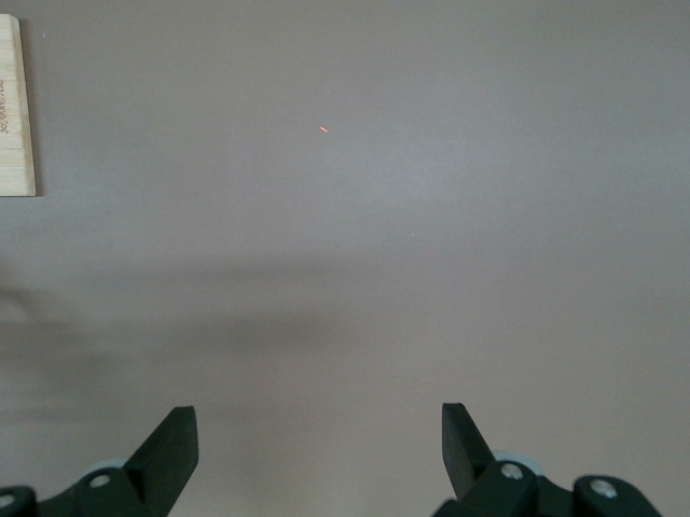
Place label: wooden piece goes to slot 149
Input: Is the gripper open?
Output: Yes, its fingers are apart.
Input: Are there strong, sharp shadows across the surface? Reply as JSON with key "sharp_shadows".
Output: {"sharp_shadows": false}
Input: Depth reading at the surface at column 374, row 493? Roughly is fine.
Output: 65 centimetres
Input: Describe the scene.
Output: A mostly empty, smooth grey surface fills the view, with a soft sheen and blurry darker reflections. Part of a pale wooden piece with reddish-brown markings shows at the upper left edge. Two black gripper fingers reach in from the bottom.
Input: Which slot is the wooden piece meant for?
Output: Slot 149
